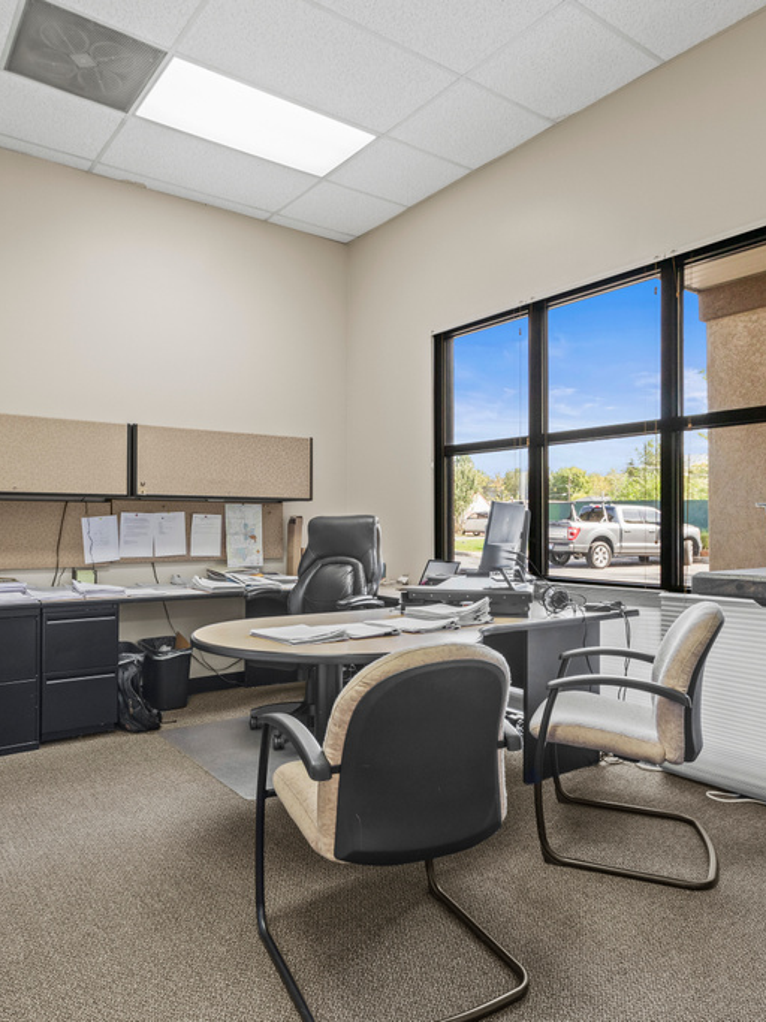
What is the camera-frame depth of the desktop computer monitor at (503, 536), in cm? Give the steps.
Opposite edges: (513, 501), (503, 571)
Real size across the view ≈ 34.7 cm
Size in pixels = √((513 - 503)² + (571 - 501)²) = 71 px
Focal length ≈ 710 px
Depth = focal length · real size / size in pixels = 710 · 34.7 / 71 = 347.0 cm
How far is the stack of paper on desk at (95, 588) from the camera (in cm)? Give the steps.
Opposite edges: (72, 587), (126, 593)
Real size across the view ≈ 30.5 cm
Size in pixels = √((126 - 72)² + (593 - 587)²) = 54 px
Depth = focal length · real size / size in pixels = 710 · 30.5 / 54 = 401.0 cm
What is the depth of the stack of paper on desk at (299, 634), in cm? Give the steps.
Opposite edges: (254, 636), (347, 629)
Real size across the view ≈ 32.3 cm
Size in pixels = √((347 - 254)² + (636 - 629)²) = 93 px
Depth = focal length · real size / size in pixels = 710 · 32.3 / 93 = 246.6 cm
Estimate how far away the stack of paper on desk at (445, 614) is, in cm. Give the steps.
Opposite edges: (399, 627), (491, 617)
Real size across the view ≈ 36.5 cm
Size in pixels = √((491 - 399)² + (627 - 617)²) = 93 px
Depth = focal length · real size / size in pixels = 710 · 36.5 / 93 = 278.7 cm
